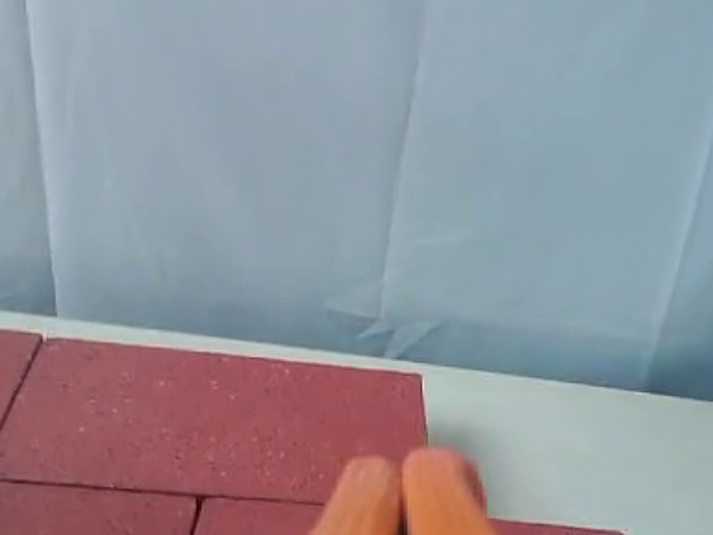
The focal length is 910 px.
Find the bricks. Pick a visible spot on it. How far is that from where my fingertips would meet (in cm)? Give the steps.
Where the fingertips would meet: at (406, 522), depth ≈ 12.0 cm
Bricks: at (212, 413), depth ≈ 54.0 cm
Forward = object depth - fingertip depth = 54.0 - 12.0 = 42.0 cm
Right of the fingertips ≈ -11.7 cm
Down from the fingertips ≈ 4.7 cm
Straight-line distance = sqrt(forward^2 + right^2 + down^2) = sqrt(42.0^2 + (-11.7)^2 + 4.7^2) = 43.9 cm
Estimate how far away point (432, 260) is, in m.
0.673
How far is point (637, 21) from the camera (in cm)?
57.1
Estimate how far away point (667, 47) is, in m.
0.580
